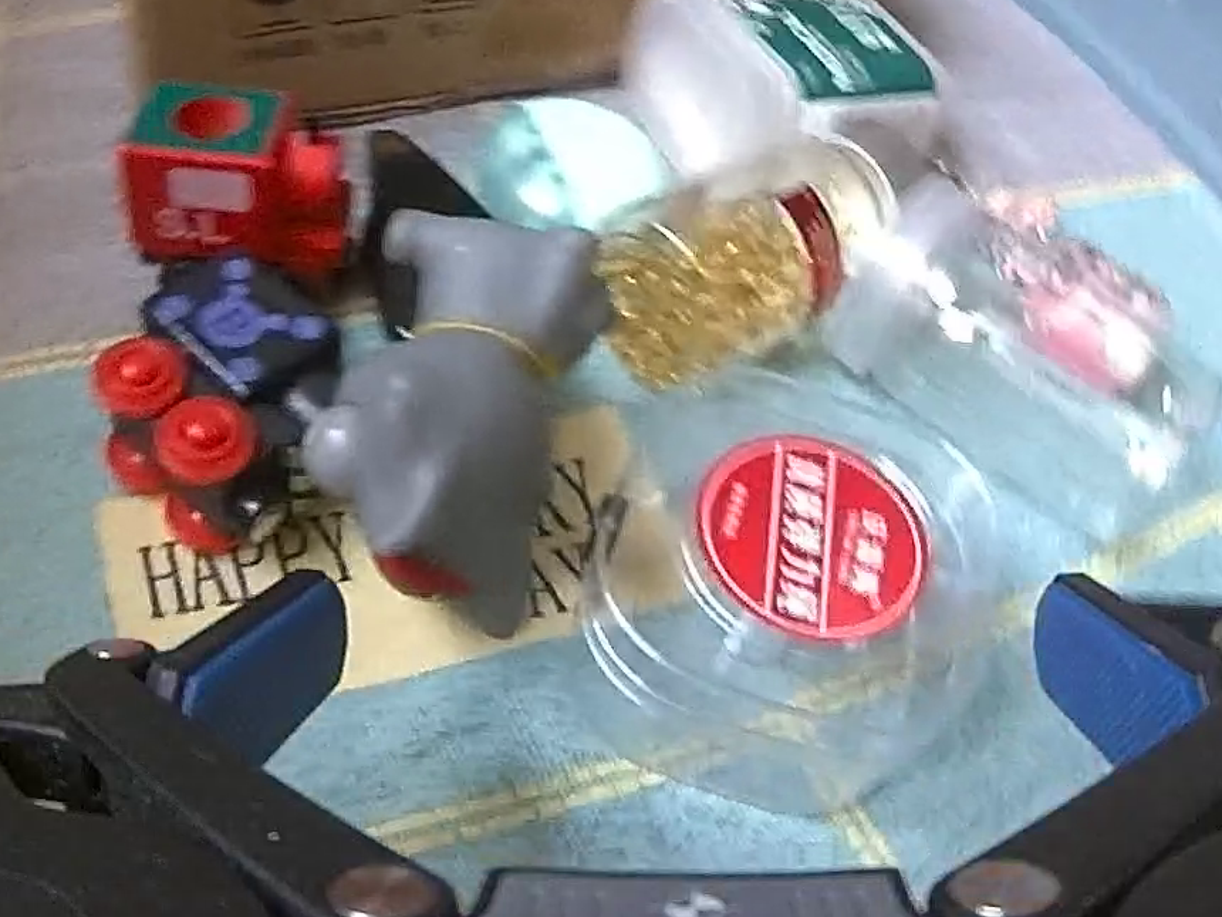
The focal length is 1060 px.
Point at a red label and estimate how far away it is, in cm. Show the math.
Position in the image: (803, 528)
Opposite edges: (703, 485), (918, 592)
Span in pixels = √((918 - 703)² + (592 - 485)²) = 240 px
True span ≈ 4.1 cm
Depth = focal length × true span / span in pixels = 1060 × 4.1 / 240 = 18.1 cm
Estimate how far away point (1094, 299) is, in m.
0.266
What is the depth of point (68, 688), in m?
0.081
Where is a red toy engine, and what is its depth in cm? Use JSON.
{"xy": [219, 168], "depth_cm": 20.6}
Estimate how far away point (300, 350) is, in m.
0.198
